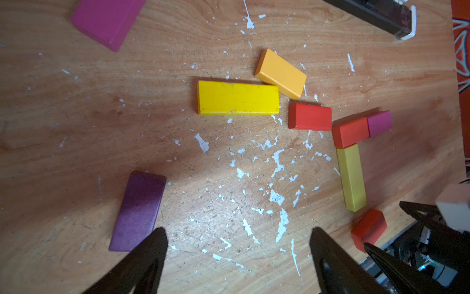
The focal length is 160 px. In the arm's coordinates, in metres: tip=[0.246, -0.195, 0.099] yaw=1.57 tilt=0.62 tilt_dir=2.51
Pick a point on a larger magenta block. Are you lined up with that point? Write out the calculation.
Larger magenta block: at (105, 20)
Spot straight below the gripper: (206, 195)
Error right in the picture ≈ -0.083 m
Error up in the picture ≈ 0.140 m
Picture right, in the arm's axes = (cos(yaw), sin(yaw)) = (cos(1.57), sin(1.57)) = (0.001, 1.000)
Picture up, in the arm's axes = (-sin(yaw), cos(yaw)) = (-1.000, 0.001)
Move = error right · picture right + error up · picture up = -0.083 · (0.001, 1.000) + 0.140 · (-1.000, 0.001) = (-0.140, -0.083) m
Goal = tip + move = (0.246, -0.195) + (-0.140, -0.083) = (0.106, -0.278) m
Distance to move = √((-0.140)² + (-0.083)²) = 0.163 m
Lined up (within 0.02 m)? 0.163 ≥ 0.02, so no
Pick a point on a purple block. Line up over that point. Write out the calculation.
Purple block: at (138, 211)
Spot straight below the gripper: (206, 195)
Error right in the picture ≈ -0.060 m
Error up in the picture ≈ -0.002 m
Picture right, in the arm's axes = (cos(yaw), sin(yaw)) = (cos(1.57), sin(1.57)) = (0.001, 1.000)
Picture up, in the arm's axes = (-sin(yaw), cos(yaw)) = (-1.000, 0.001)
Move = error right · picture right + error up · picture up = -0.060 · (0.001, 1.000) + (-0.002) · (-1.000, 0.001) = (0.002, -0.060) m
Goal = tip + move = (0.246, -0.195) + (0.002, -0.060) = (0.248, -0.255) m
Distance to move = √(0.002² + (-0.060)²) = 0.060 m
Lined up already (within 0.02 m)? 0.060 ≥ 0.02, so no
